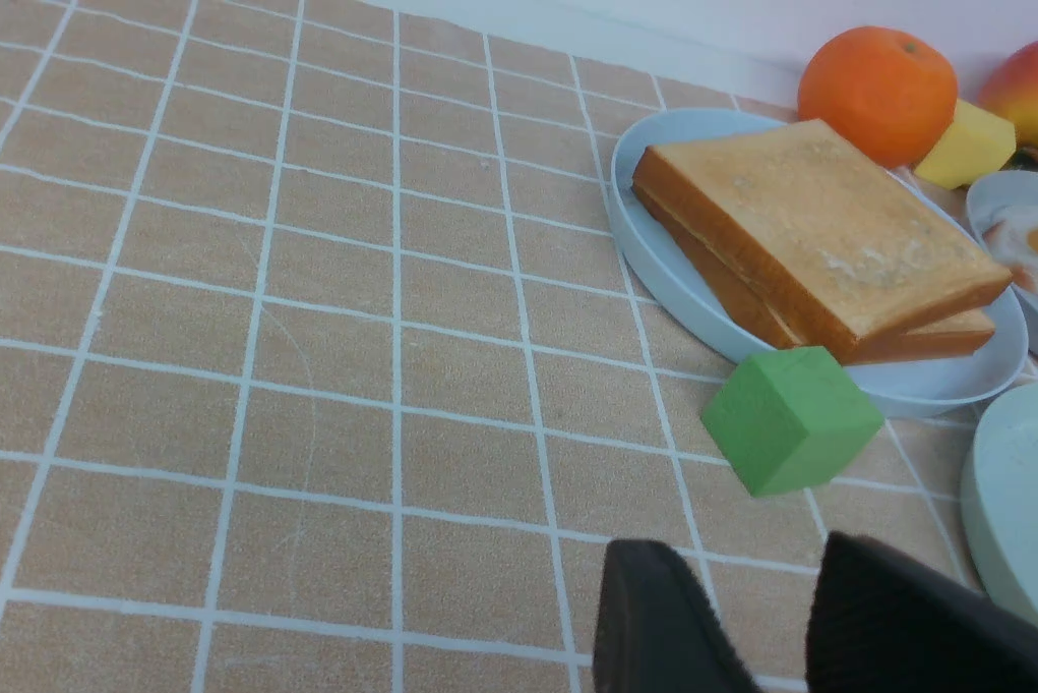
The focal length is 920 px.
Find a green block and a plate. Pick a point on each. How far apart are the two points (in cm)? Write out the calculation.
Green block: at (791, 418), depth ≈ 28.9 cm
Plate: at (913, 388), depth ≈ 37.2 cm
Difference across the image ≈ 8.5 cm
Depth difference = 37.2 - 28.9 = 8.3 cm
Total distance = sqrt(difference across the image^2 + depth difference^2) = sqrt(8.5^2 + 8.3^2) = 11.9 cm
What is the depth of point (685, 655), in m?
0.09
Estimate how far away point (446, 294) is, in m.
0.34
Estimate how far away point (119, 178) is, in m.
0.34
